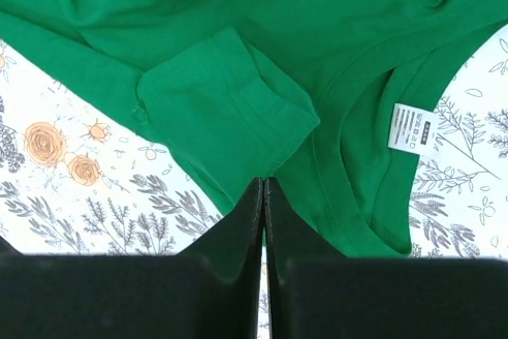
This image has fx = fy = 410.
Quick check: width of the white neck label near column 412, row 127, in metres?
0.030

